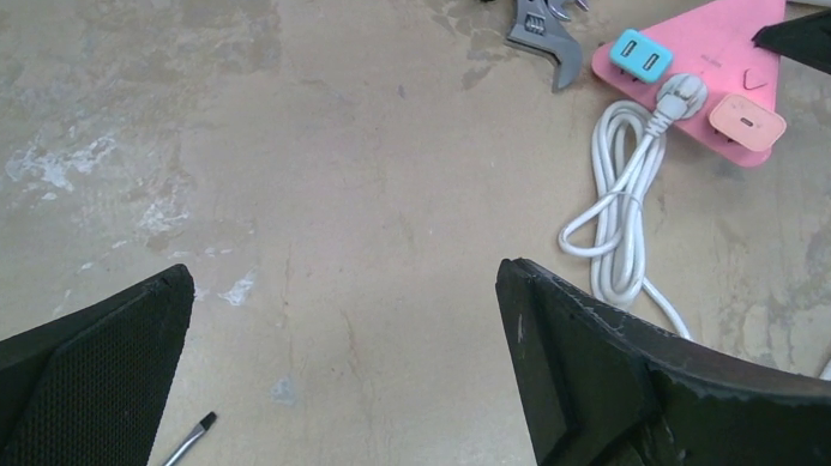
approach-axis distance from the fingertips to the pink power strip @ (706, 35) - 10.3 inches
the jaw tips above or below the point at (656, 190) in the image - Below
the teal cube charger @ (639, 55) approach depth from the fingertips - 10.1 inches
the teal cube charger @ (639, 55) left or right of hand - Right
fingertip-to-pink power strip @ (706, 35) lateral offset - Right: 10.1 inches
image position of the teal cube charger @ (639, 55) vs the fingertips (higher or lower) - Higher
